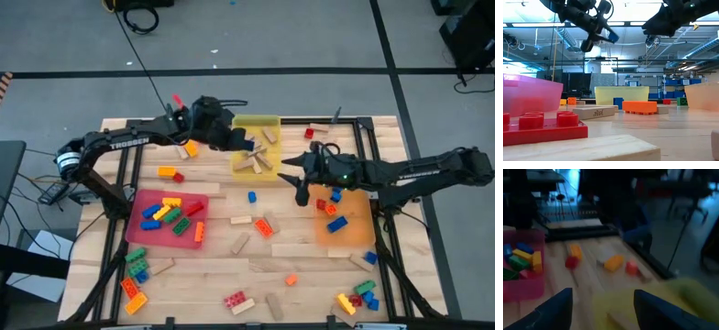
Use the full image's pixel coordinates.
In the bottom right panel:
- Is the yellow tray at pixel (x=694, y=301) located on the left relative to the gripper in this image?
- nope
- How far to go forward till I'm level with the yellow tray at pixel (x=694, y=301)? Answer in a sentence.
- The gripper's remaining advance to be level with the yellow tray at pixel (x=694, y=301) is 25.1 centimeters.
